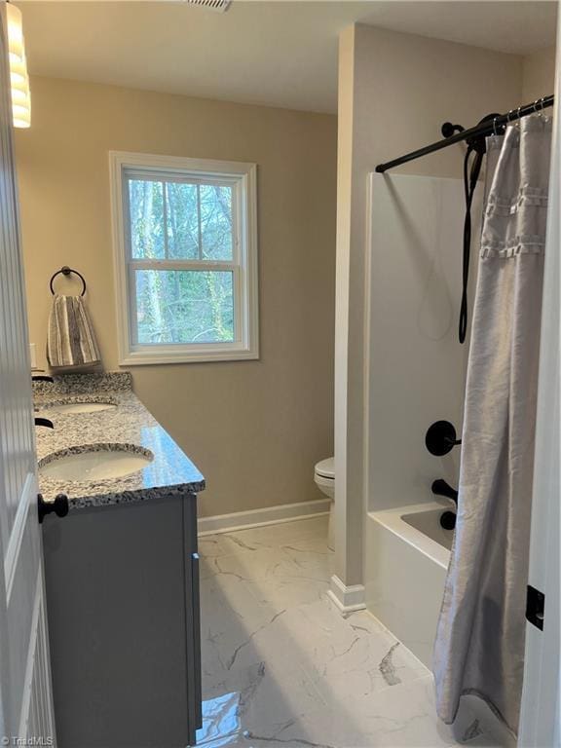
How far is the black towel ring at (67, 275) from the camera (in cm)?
265.2
